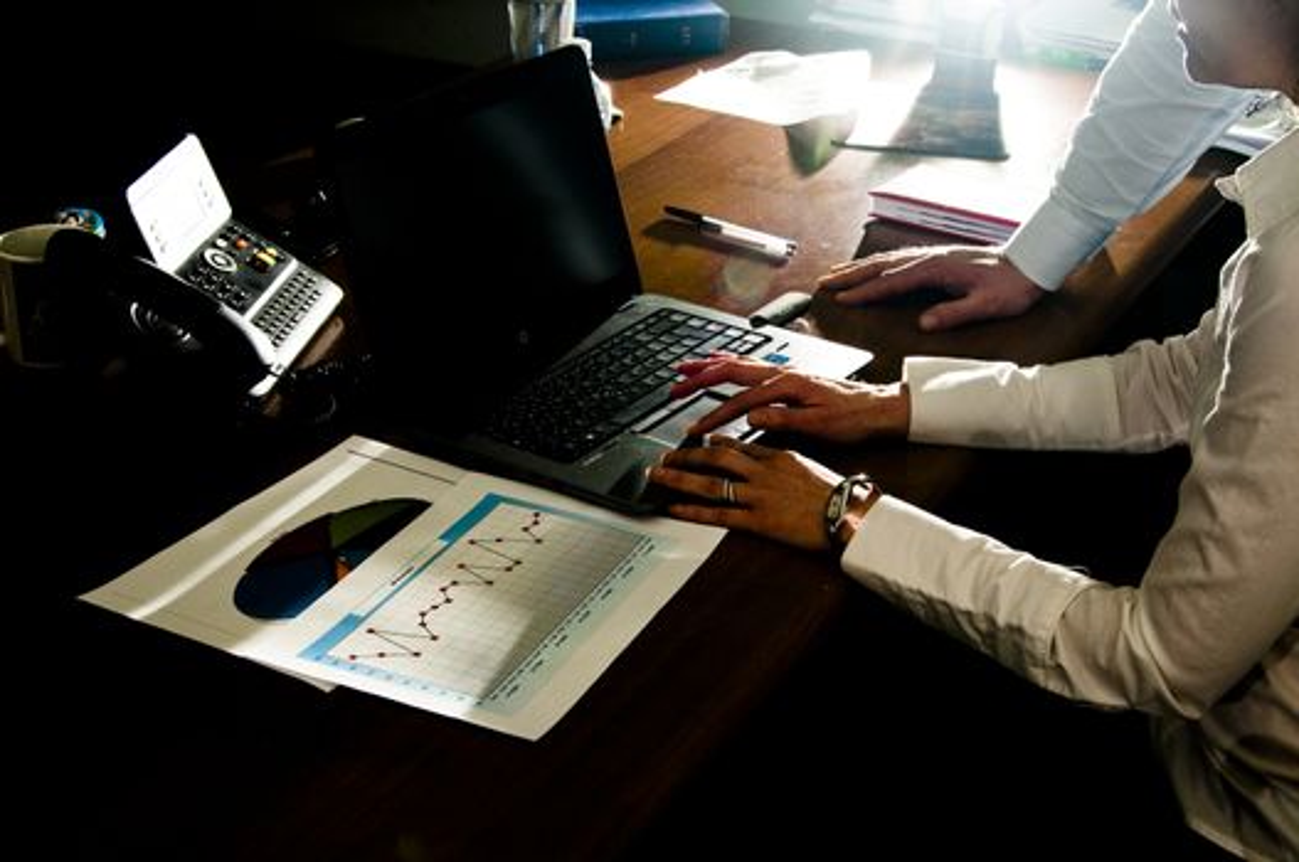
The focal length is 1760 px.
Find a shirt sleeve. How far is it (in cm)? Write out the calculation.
Position in the image: (1058, 400)
Endpoints: (913, 407), (1191, 390)
Size in pixels = √((1191 - 913)² + (407 - 390)²) = 279 px
Real size ≈ 20.0 cm
Depth = focal length × real size / size in pixels = 1760 × 20.0 / 279 = 126.2 cm
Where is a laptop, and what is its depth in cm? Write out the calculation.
Position in the image: (523, 289)
Endpoints: (385, 112), (656, 506)
Size in pixels = √((656 - 385)² + (506 - 112)²) = 478 px
Real size ≈ 33.4 cm
Depth = focal length × real size / size in pixels = 1760 × 33.4 / 478 = 123.0 cm
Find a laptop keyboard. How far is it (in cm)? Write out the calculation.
Position in the image: (612, 382)
Endpoints: (504, 442), (745, 328)
Size in pixels = √((745 - 504)² + (442 - 328)²) = 267 px
Real size ≈ 18.8 cm
Depth = focal length × real size / size in pixels = 1760 × 18.8 / 267 = 123.9 cm
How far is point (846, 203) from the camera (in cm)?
157.4
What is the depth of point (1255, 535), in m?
1.013
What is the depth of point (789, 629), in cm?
104.9
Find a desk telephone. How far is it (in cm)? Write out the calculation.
Position in the image: (223, 264)
Endpoints: (141, 176), (301, 348)
Size in pixels = √((301 - 141)² + (348 - 176)²) = 235 px
Real size ≈ 17.5 cm
Depth = focal length × real size / size in pixels = 1760 × 17.5 / 235 = 131.1 cm
